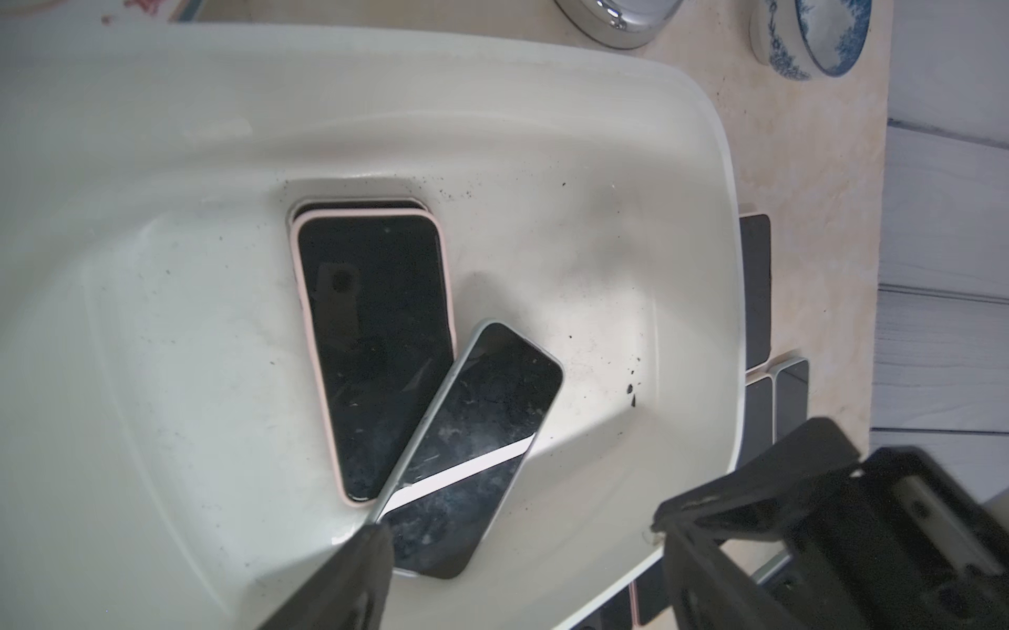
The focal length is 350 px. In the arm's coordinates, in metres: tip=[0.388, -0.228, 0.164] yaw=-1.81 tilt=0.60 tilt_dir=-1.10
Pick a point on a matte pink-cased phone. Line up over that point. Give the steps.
Matte pink-cased phone: pixel (348, 213)
Spot straight below the gripper: (414, 401)
Error right in the picture ≈ -0.032 m
Error up in the picture ≈ 0.101 m
Picture right, in the arm's axes = (cos(yaw), sin(yaw)) = (cos(-1.81), sin(-1.81)) = (-0.237, -0.972)
Picture up, in the arm's axes = (-sin(yaw), cos(yaw)) = (0.972, -0.237)
Move = error right × picture right + error up × picture up = -0.032 × (-0.237, -0.972) + 0.101 × (0.972, -0.237) = (0.106, 0.007) m
New position = tip + move = (0.388, -0.228) + (0.106, 0.007) = (0.494, -0.221) m
Length of the move = √(0.106² + 0.007²) = 0.106 m
Lined up already (within 0.02 m)? 0.106 ≥ 0.02, so no
